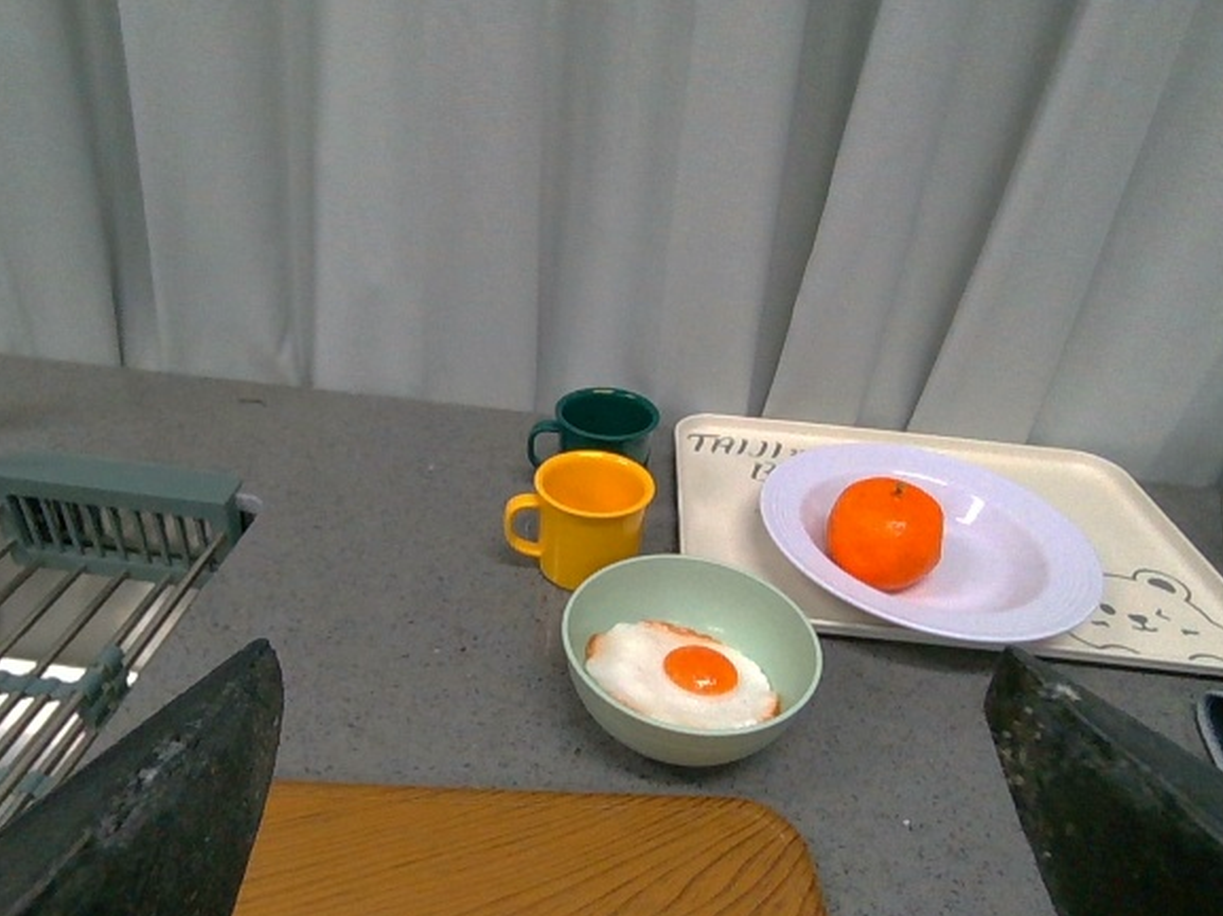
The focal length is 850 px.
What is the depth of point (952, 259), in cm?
64.9
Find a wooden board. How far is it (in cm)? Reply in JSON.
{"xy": [388, 897], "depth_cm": 35.0}
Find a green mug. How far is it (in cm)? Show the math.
Pixel: (596, 418)
Edges: (532, 427), (655, 425)
Size in pixels = √((655 - 532)² + (427 - 425)²) = 123 px
True size ≈ 9.2 cm
Distance from the camera = focal length × true size / size in pixels = 850 × 9.2 / 123 = 63.6 cm
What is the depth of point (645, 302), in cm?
68.9
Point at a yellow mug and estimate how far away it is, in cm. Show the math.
Pixel: (590, 499)
Edges: (539, 562), (632, 461)
Size in pixels = √((632 - 539)² + (562 - 461)²) = 137 px
True size ≈ 9.0 cm
Distance from the camera = focal length × true size / size in pixels = 850 × 9.0 / 137 = 55.8 cm
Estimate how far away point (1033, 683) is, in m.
0.09
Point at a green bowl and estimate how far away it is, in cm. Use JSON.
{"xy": [713, 599], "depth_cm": 48.8}
